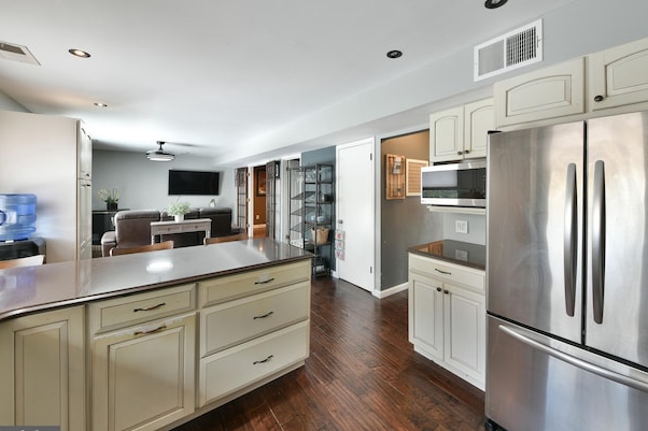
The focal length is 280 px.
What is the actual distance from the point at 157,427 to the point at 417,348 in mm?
1900

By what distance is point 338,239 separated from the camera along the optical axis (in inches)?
174

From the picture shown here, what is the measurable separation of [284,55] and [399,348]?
8.86 ft

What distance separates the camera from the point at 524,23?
1.81 m

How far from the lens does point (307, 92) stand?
3.19 m

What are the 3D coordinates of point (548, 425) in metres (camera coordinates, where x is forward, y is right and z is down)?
(1.34, 1.11, 1.04)

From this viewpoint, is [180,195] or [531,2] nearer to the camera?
[531,2]

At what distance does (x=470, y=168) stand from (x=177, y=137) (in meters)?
5.55

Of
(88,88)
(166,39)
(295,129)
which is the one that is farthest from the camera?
(295,129)

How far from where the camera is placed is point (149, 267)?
5.66 feet

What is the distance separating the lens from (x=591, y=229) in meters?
1.20

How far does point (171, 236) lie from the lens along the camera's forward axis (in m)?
5.50

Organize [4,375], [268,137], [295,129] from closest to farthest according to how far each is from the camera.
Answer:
[4,375] < [295,129] < [268,137]

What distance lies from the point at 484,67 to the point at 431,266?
1.50 meters

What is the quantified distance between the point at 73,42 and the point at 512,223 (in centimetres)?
328

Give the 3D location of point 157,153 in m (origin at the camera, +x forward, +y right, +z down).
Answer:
(6.34, -3.67, -1.38)

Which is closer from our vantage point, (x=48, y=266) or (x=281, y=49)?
(x=48, y=266)

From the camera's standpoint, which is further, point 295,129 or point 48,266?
point 295,129

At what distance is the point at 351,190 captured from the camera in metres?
4.16

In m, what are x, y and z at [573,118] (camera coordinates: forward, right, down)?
(1.49, 1.34, -0.52)

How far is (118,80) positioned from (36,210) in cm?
148

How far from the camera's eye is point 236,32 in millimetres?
2038

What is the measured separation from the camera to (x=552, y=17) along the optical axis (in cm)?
169
